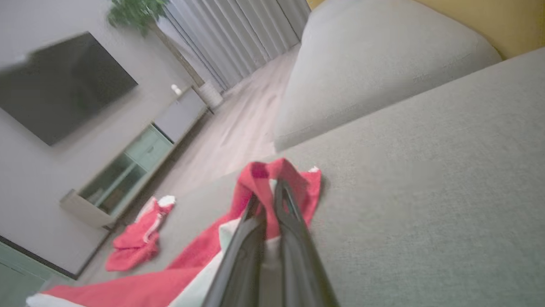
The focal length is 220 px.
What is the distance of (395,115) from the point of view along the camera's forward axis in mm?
369

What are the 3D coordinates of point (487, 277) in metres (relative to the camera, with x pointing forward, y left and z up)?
(0.157, -0.165, -0.095)

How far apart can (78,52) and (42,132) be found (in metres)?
0.984

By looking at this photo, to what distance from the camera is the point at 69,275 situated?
1.664 m

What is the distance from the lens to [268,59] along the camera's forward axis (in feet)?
12.377

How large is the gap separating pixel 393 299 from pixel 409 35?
0.651 meters

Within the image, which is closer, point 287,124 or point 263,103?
point 287,124

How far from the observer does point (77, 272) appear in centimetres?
170.9

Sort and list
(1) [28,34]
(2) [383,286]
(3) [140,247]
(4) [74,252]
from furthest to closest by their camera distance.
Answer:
(1) [28,34], (4) [74,252], (3) [140,247], (2) [383,286]

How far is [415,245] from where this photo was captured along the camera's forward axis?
20.0 cm

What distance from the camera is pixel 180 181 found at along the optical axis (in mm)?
1978

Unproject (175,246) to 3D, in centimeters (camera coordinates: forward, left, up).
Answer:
(44.5, 20.4, -19.5)

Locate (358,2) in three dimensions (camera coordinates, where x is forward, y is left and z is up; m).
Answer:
(1.245, -0.468, 0.823)

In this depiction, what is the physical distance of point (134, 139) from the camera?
215.1 centimetres

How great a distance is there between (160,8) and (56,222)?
273.0 cm

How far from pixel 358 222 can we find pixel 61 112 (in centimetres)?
269.9

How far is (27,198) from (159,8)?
2598 millimetres

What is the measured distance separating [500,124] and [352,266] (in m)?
0.230

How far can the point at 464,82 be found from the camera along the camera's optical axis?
0.342 metres

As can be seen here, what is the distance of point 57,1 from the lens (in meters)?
2.272

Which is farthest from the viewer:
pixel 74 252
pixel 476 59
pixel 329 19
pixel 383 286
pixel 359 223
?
pixel 74 252

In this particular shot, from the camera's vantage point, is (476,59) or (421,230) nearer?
(421,230)
